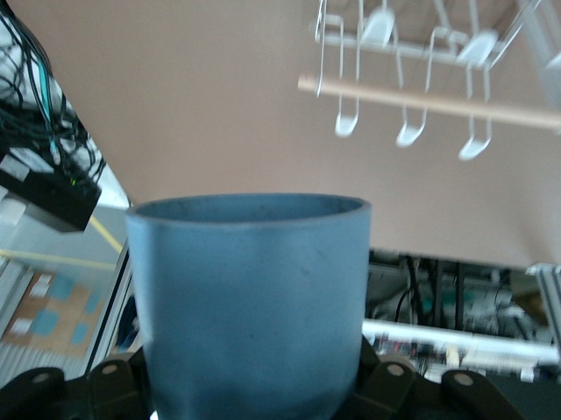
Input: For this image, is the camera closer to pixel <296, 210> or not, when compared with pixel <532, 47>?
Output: Yes
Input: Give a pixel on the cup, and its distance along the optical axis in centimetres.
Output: <250, 298>, 8.0 cm
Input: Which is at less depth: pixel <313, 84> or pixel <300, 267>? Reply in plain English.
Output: That's pixel <300, 267>.
